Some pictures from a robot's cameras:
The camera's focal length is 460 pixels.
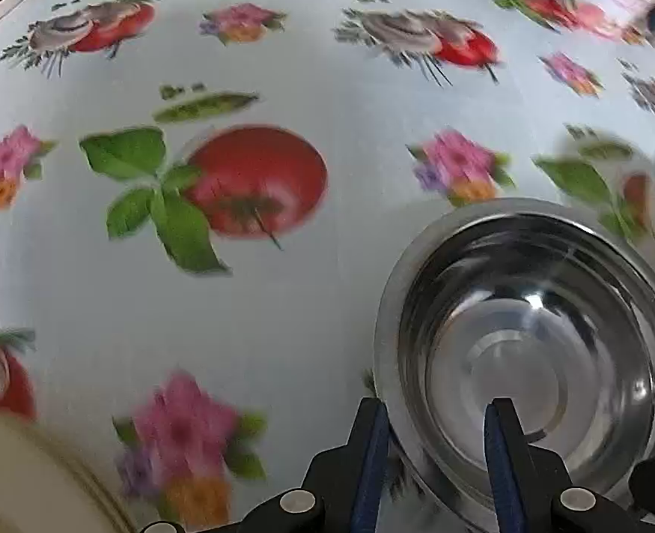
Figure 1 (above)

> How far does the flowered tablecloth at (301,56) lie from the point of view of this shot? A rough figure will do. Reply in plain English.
It's roughly 10 inches from the lens.
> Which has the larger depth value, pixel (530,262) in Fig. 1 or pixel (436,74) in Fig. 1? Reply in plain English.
It's pixel (436,74) in Fig. 1.
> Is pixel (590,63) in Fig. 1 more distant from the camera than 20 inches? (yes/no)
No.
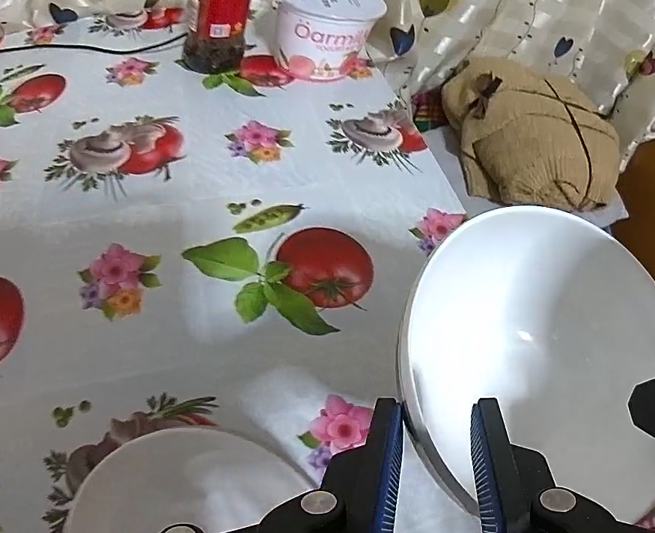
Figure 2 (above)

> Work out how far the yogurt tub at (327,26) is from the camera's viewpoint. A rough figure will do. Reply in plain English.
It's about 16 inches away.
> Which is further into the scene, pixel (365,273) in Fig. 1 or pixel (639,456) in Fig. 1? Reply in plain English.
The farther one is pixel (365,273) in Fig. 1.
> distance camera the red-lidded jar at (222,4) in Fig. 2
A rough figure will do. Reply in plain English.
The red-lidded jar at (222,4) in Fig. 2 sits about 14 inches away.
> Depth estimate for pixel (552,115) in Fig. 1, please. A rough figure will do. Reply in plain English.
Roughly 10 inches.
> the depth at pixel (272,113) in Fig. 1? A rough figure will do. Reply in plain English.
It's roughly 9 inches from the lens.
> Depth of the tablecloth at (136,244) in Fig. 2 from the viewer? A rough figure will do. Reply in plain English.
Roughly 12 inches.
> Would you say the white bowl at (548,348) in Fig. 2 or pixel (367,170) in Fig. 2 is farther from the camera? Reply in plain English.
Pixel (367,170) in Fig. 2 is further away.
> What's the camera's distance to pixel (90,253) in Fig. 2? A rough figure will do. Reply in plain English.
The camera is 11 inches from pixel (90,253) in Fig. 2.
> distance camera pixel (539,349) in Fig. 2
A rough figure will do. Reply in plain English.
Its depth is about 7 inches.
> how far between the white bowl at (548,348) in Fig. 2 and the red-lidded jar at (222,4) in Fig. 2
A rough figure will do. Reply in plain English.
That's roughly 15 inches.
